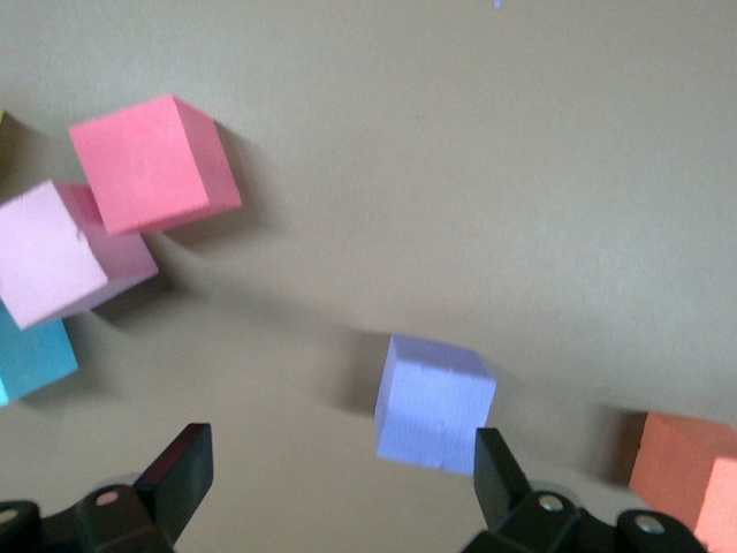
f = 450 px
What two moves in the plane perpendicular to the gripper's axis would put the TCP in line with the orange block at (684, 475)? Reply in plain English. Aligning the claw with the orange block at (684, 475) in the gripper's own frame takes 20.1 cm right and 6.5 cm down.
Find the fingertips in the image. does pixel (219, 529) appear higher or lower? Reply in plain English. In the image, pixel (219, 529) appears lower than the fingertips.
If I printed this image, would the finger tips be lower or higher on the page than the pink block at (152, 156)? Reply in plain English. The finger tips are lower in the image.
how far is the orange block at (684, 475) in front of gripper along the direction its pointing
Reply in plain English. 10.0 cm.
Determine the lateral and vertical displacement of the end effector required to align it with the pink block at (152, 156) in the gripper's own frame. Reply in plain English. Aligning the claw with the pink block at (152, 156) in the gripper frame takes 10.6 cm left and 12.2 cm up.
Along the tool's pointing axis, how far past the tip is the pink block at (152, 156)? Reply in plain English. Estimated 8.1 cm.
